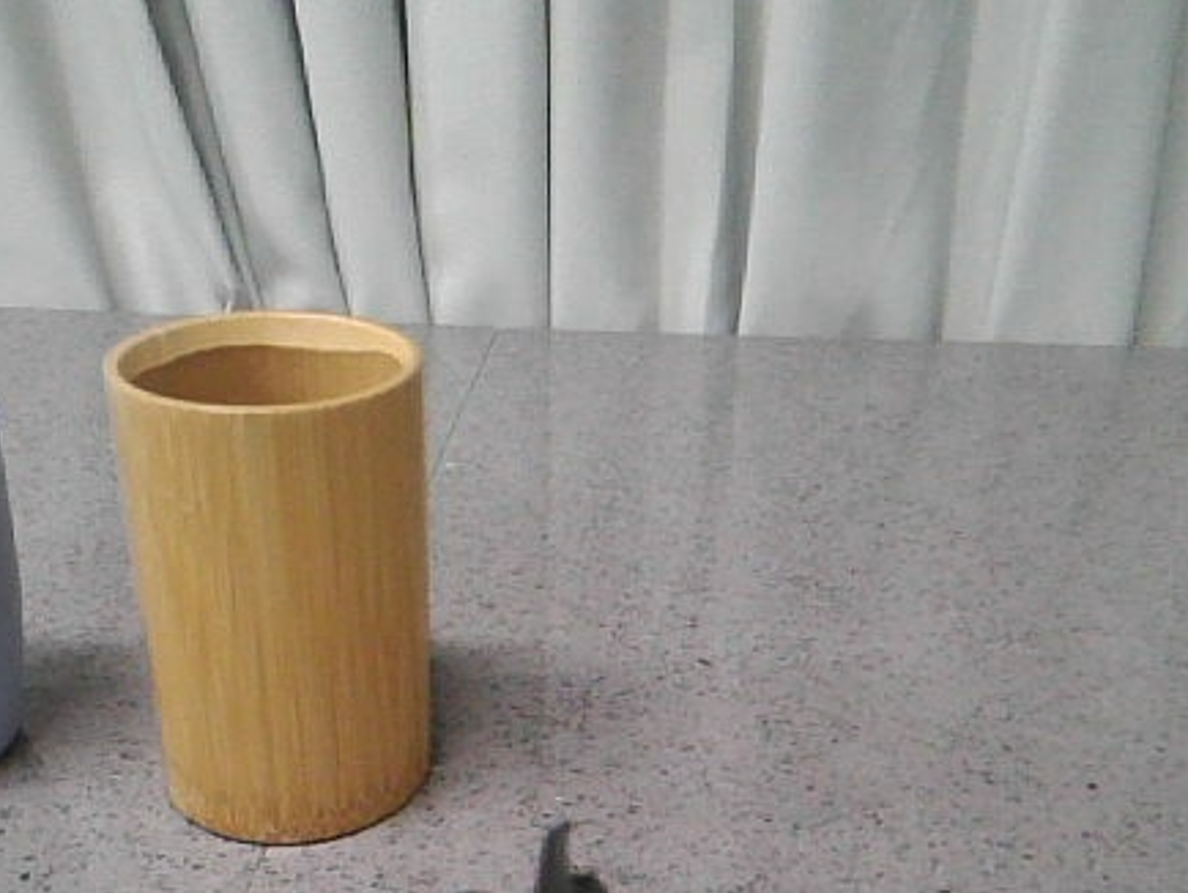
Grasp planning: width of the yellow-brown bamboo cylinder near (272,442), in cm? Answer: 7.6 centimeters.
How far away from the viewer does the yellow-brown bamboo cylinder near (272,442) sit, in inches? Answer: 12.7 inches.
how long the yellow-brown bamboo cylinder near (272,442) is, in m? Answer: 0.150 meters.
